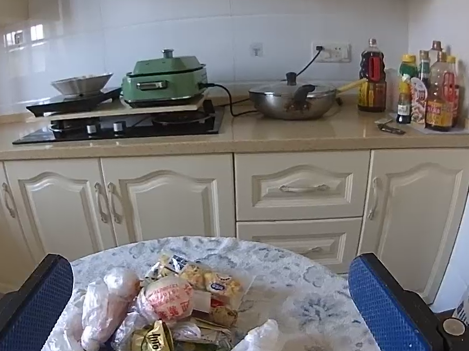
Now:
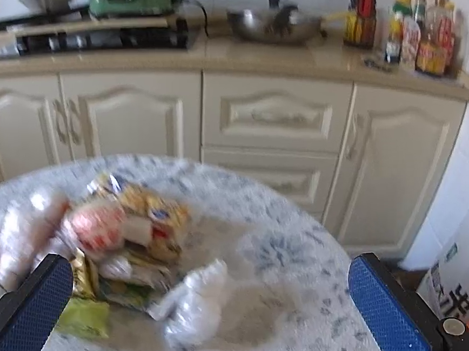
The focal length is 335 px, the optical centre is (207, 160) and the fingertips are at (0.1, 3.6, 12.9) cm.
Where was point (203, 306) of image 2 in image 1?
out of view
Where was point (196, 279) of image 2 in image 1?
[255, 335]
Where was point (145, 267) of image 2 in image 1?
[210, 329]
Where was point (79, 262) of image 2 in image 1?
[158, 330]
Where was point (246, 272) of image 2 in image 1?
[292, 327]
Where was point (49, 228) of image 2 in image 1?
[126, 303]
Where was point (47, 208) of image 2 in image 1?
[121, 286]
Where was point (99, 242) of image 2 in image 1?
[173, 312]
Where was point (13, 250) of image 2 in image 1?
[95, 322]
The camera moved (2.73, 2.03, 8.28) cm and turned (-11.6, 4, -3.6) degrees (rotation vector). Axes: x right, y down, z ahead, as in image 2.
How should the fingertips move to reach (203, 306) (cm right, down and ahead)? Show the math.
In image 1: out of view, so can't triangulate
Estimated depth ≈ 26.3 cm
Right of the camera ≈ -0.3 cm
Down from the camera ≈ 12.4 cm
Offset = (right, down, depth) - fingertips = (-0.3, 12.4, 26.3) - (0.1, 3.6, 12.9) = (-0.4, 8.8, 13.4) cm
Between the fingers? no
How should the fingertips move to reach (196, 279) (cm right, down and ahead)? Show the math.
In image 1: (255, 335)
Lens distortion: too large to triangulate
Estimated depth ≈ 27.4 cm
Right of the camera ≈ -0.9 cm
Down from the camera ≈ 10.3 cm
Offset = (right, down, depth) - fingertips = (-0.9, 10.3, 27.4) - (0.1, 3.6, 12.9) = (-1.0, 6.7, 14.5) cm
Between the fingers? no
